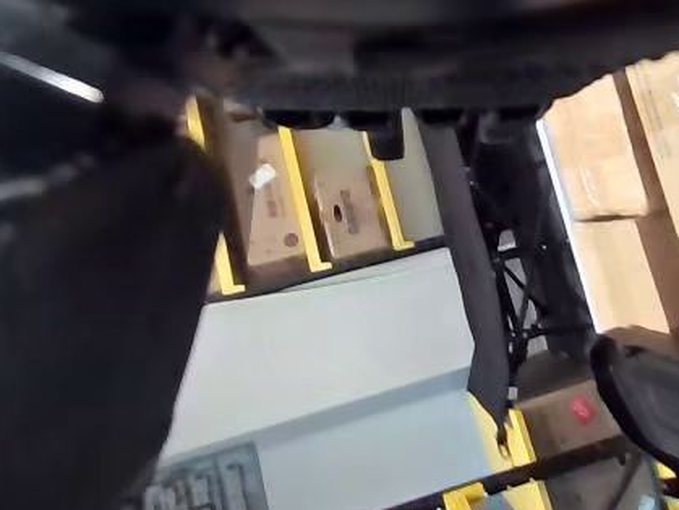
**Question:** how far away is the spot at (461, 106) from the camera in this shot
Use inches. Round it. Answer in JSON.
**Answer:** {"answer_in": 3}

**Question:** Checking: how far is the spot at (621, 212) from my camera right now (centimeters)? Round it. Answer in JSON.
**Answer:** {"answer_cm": 46}

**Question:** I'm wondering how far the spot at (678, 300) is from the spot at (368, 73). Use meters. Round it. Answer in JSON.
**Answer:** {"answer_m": 0.48}

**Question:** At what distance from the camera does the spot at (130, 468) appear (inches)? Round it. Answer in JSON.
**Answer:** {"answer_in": 3}

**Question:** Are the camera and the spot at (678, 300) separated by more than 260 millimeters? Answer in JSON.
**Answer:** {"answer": true}

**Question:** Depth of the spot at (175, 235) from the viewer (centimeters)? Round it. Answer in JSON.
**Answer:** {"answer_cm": 6}

